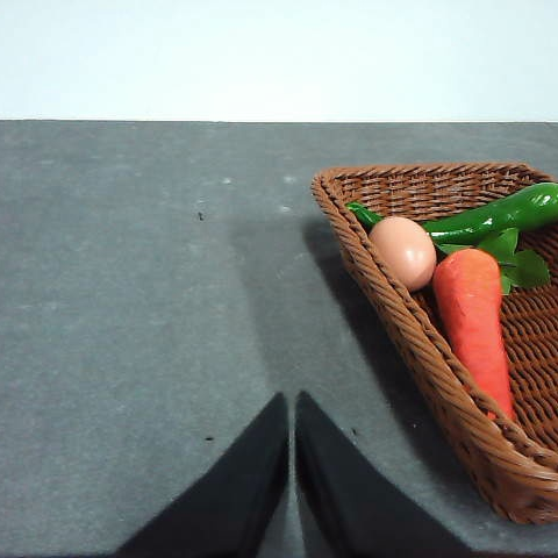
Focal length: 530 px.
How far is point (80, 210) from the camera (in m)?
0.467
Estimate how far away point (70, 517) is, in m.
0.226
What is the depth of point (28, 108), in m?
0.655
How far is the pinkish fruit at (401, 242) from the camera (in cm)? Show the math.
Real size ≈ 5.4 cm
Endpoints: (385, 218), (428, 282)
Size in the image = √((428 − 385)² + (282 − 218)²) = 77 px
Distance = focal length × real size ÷ size in the image = 530 × 5.4 ÷ 77 = 37.2 cm
